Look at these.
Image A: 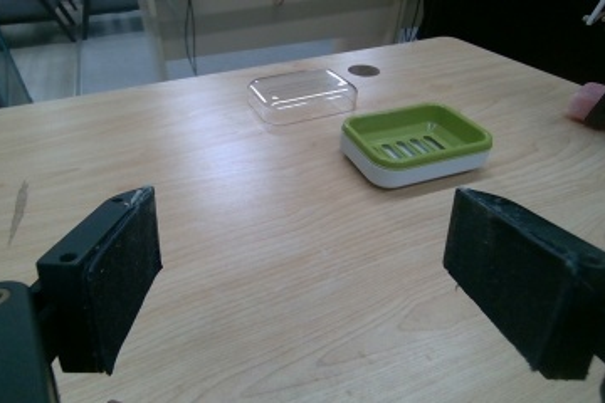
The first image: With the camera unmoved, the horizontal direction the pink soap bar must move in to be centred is left.
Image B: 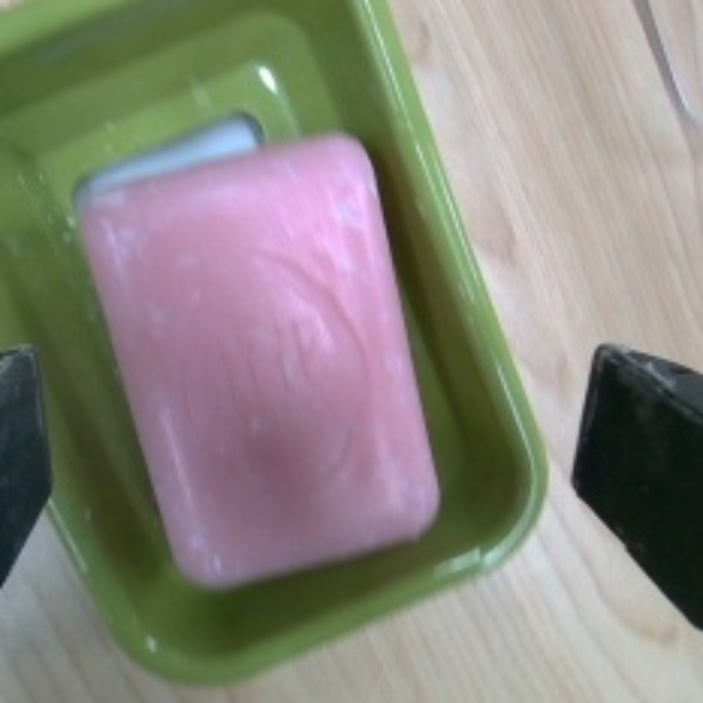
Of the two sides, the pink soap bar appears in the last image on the left.
